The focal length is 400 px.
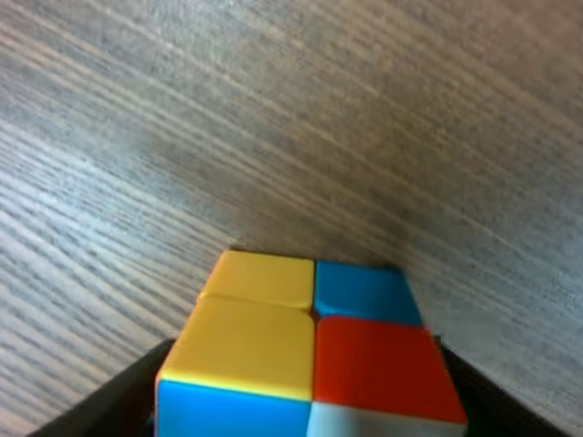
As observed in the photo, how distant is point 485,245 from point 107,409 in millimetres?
91

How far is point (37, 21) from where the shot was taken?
0.309 feet

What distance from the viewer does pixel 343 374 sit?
0.068m

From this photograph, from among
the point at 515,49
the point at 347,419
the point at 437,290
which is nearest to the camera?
the point at 347,419

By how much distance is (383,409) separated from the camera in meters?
0.062

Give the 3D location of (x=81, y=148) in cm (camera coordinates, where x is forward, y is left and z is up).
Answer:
(10.3, 5.4, 1.8)

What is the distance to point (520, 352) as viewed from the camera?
0.110 m

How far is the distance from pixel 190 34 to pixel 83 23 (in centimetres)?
2.6

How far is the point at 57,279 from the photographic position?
11.7cm

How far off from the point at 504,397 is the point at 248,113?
79 mm

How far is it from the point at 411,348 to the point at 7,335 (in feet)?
0.407

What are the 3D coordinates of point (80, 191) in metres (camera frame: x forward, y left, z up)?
(0.107, 0.056, 0.007)

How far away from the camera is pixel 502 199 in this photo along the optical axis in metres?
0.097

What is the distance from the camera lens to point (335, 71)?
0.091m

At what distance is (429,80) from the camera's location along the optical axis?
90mm

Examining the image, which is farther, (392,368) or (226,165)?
(226,165)

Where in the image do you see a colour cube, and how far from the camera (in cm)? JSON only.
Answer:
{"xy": [317, 353], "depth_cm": 7.2}

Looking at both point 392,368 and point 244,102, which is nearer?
point 392,368
